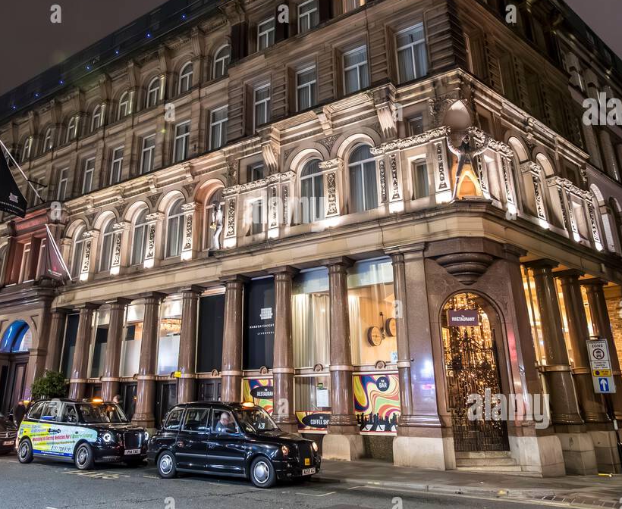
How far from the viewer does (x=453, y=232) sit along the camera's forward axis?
15.9 meters

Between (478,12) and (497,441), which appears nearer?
(497,441)

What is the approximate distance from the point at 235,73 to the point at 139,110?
7.24m

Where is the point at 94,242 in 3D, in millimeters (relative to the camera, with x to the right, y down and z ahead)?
(-11751, -675, 26852)

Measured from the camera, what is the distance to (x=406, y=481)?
1231 centimetres

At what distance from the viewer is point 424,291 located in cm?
1616

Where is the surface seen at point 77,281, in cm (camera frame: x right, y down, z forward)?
(-1255, 145, 2660)

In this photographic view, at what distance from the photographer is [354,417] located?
17.2 metres

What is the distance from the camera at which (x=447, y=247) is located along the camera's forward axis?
16037mm

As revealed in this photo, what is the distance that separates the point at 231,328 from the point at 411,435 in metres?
8.20

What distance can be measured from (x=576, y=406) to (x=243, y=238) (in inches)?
531

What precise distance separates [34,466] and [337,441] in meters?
9.34

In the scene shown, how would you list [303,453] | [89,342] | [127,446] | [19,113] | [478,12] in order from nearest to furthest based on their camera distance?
[303,453], [127,446], [478,12], [89,342], [19,113]

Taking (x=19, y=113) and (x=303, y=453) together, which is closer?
(x=303, y=453)

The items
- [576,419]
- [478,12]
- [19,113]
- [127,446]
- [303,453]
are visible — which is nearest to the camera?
[303,453]

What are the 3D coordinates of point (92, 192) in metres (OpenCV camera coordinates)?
(-12.03, -3.43, 27.17)

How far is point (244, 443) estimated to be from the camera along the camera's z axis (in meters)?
12.1

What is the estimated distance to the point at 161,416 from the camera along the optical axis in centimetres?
2237

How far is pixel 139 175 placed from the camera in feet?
83.5

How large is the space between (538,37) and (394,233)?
16.0 m

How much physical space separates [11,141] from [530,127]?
32.9 metres

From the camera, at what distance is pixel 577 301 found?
20977 mm
